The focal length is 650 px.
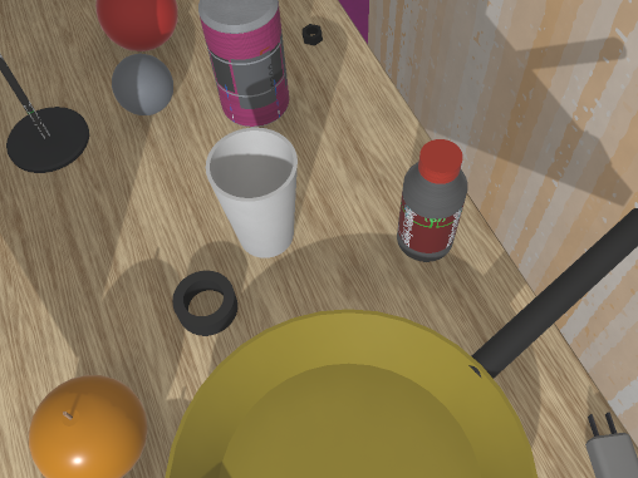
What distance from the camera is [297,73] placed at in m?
0.66

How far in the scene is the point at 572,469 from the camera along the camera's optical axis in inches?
17.99

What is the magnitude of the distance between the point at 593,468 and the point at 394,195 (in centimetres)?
26.8

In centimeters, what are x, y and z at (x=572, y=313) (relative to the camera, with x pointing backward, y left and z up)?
(-111.6, -43.2, -12.6)

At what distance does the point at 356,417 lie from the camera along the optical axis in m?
0.48

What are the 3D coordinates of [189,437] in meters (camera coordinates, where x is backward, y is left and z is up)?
(-0.441, 0.088, -0.135)

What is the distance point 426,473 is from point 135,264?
291 mm

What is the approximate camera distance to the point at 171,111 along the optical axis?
642 mm

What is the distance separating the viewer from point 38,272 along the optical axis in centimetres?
55.5

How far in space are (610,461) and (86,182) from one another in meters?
0.49

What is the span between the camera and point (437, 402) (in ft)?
1.58

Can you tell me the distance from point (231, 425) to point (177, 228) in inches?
7.32

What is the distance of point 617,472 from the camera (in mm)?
436

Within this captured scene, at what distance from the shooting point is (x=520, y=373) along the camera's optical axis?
0.49m

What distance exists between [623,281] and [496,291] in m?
0.51

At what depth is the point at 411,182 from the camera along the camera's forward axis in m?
0.48

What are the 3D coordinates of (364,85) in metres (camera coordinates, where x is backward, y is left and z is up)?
(-0.649, -0.045, 0.151)
